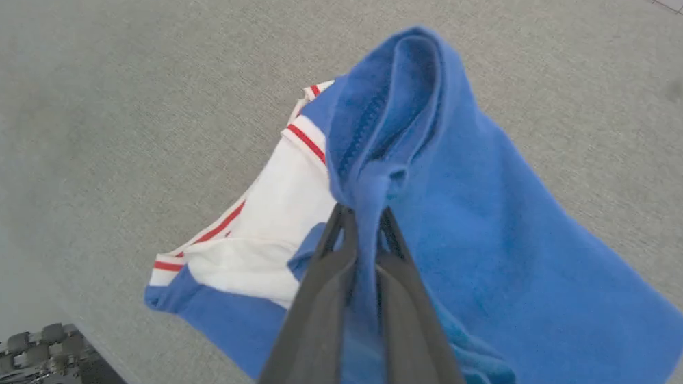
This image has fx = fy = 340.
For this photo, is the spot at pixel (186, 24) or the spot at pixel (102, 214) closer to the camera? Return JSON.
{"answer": "spot at pixel (102, 214)"}
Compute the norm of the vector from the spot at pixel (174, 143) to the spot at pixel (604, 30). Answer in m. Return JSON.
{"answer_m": 0.354}
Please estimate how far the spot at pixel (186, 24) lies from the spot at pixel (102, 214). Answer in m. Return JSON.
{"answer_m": 0.169}
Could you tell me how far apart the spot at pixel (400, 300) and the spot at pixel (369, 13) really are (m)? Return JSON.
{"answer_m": 0.265}
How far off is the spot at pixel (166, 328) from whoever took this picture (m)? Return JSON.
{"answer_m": 0.216}
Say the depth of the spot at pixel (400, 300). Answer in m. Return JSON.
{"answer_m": 0.070}
